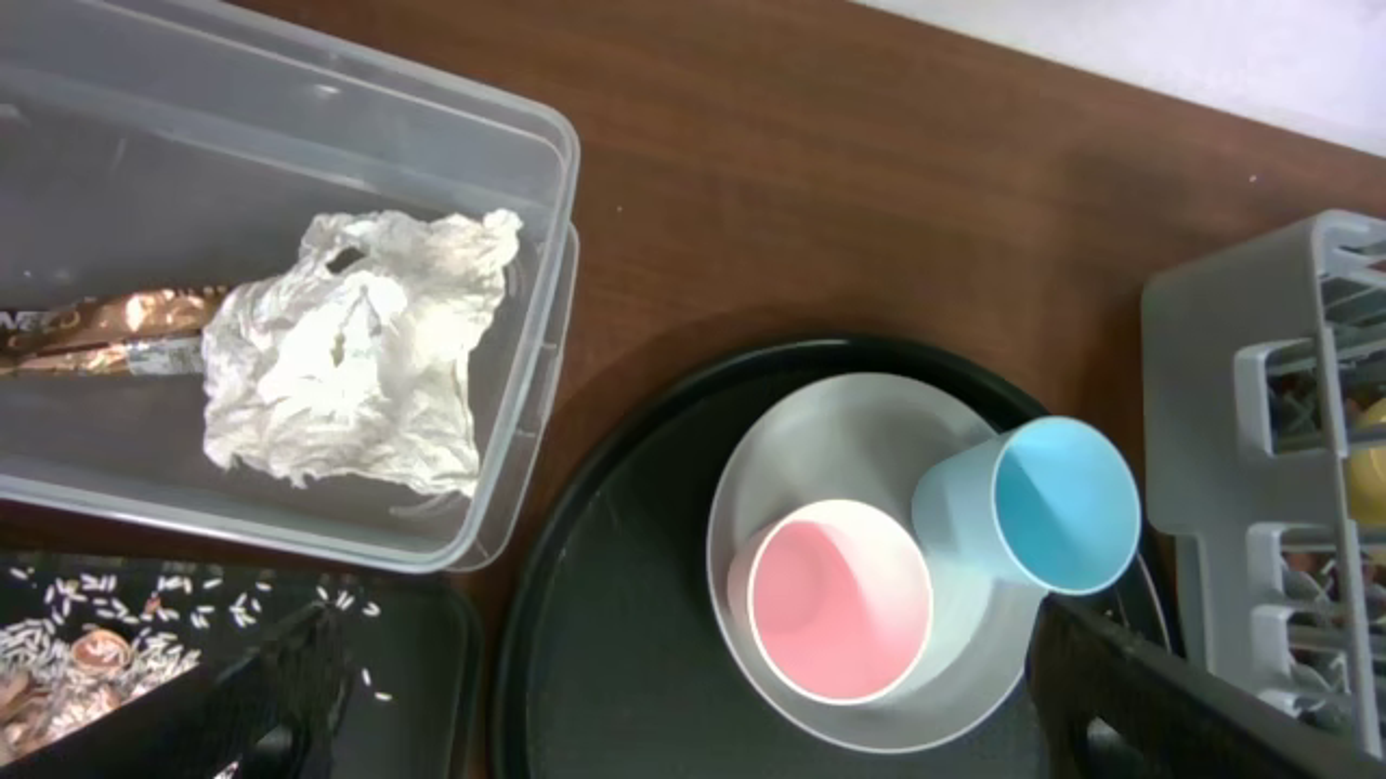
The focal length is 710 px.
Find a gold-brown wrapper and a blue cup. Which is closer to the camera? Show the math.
Gold-brown wrapper: at (126, 334), depth ≈ 29.6 cm
Blue cup: at (1027, 505), depth ≈ 36.2 cm
Depths: 29.6 < 36.2
Answer: gold-brown wrapper
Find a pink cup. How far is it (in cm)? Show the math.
Position in the image: (830, 591)
Edge pixels: (777, 522), (902, 678)
Size in pixels = √((902 − 777)² + (678 − 522)²) = 200 px
Physical size ≈ 7.6 cm
Depth = focal length × physical size ÷ size in pixels = 710 × 7.6 ÷ 200 = 27.0 cm
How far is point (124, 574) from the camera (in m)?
0.298
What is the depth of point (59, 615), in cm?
28.8
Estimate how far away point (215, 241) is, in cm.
33.6
